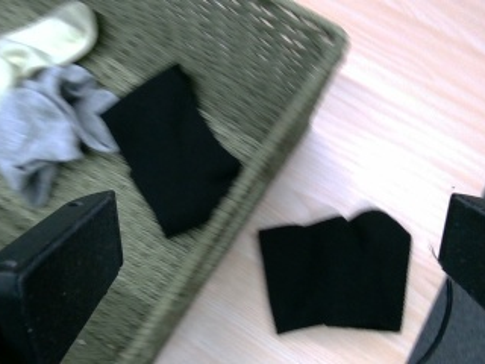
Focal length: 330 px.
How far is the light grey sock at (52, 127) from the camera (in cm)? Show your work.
Actual size ~ 7.0 cm
Edges: (21, 84), (75, 158)
Size in pixels = sqrt((75 - 21)**2 + (158 - 84)**2) = 92 px
Distance = focal length * actual size / size in pixels = 330 * 7.0 / 92 = 25.1 cm
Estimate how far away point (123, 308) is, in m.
0.26
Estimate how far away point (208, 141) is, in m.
0.28
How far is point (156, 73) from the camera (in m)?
0.28
